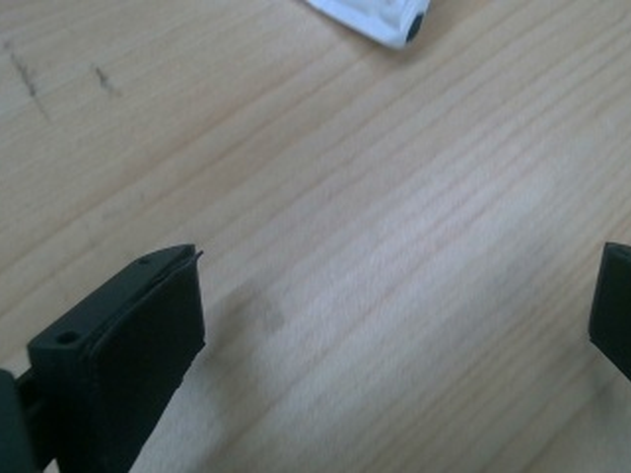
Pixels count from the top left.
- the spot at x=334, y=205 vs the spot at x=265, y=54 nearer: the spot at x=334, y=205
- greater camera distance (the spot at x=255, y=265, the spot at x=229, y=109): the spot at x=229, y=109
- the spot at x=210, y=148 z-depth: 13.3cm
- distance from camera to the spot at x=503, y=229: 11.3cm
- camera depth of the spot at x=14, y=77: 15.2cm
